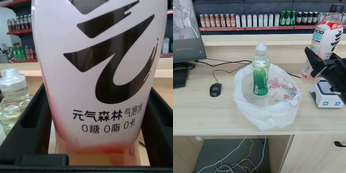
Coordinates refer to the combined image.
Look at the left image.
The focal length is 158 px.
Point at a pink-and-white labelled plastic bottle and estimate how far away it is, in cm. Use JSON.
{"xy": [97, 72], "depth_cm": 6.4}
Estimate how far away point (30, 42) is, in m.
2.289
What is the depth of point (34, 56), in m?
2.109
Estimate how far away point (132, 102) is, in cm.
7.5
